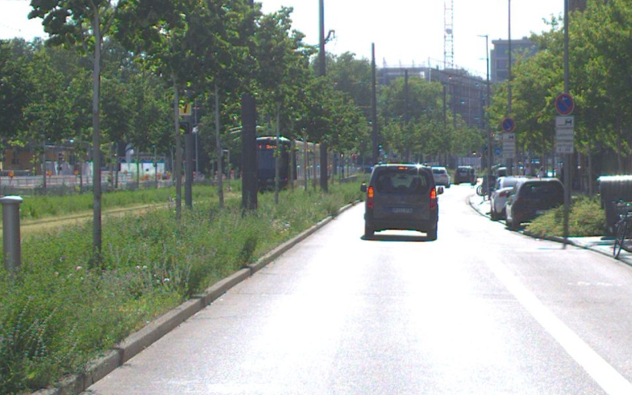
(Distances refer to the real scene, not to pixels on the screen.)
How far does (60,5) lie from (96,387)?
38.7 ft

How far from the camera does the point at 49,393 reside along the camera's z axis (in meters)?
14.8

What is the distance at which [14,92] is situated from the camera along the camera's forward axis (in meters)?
76.7

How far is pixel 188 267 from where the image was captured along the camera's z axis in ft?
86.7

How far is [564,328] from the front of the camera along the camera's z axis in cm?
2351

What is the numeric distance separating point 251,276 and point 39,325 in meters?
15.4

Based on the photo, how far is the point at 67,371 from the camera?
49.8 ft

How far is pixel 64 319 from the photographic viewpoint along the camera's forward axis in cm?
1588

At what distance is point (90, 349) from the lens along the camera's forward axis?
52.5ft

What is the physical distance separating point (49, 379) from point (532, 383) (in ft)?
12.9

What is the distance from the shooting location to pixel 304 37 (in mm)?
56652

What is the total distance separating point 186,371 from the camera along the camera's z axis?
695 inches

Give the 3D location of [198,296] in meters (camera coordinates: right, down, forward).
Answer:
(-1.28, 1.07, 25.10)

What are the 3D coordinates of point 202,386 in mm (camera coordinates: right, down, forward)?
(-813, 1352, 16492)

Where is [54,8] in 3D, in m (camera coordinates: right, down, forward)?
(-3.07, -2.21, 27.05)

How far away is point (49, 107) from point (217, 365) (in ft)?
195
